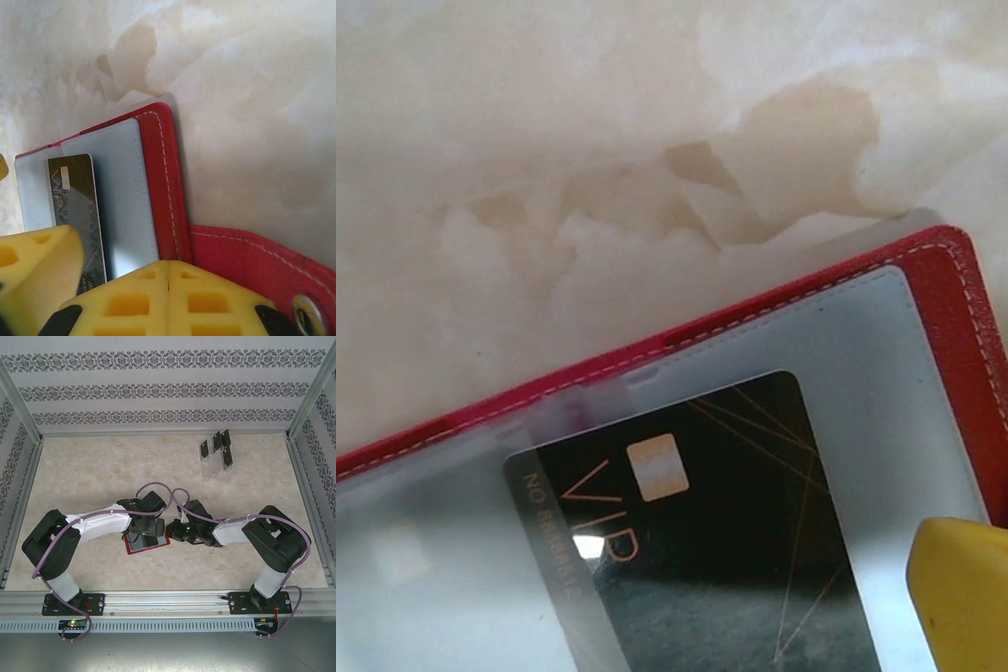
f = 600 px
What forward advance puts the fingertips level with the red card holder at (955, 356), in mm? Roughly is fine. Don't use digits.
Twenty-six millimetres.
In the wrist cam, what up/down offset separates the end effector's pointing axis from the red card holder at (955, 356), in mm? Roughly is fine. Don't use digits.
Twenty millimetres up.
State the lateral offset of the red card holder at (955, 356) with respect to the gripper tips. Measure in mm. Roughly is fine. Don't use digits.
Sixty-three millimetres right.
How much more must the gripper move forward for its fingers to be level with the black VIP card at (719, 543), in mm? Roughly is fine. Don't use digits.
Eleven millimetres.
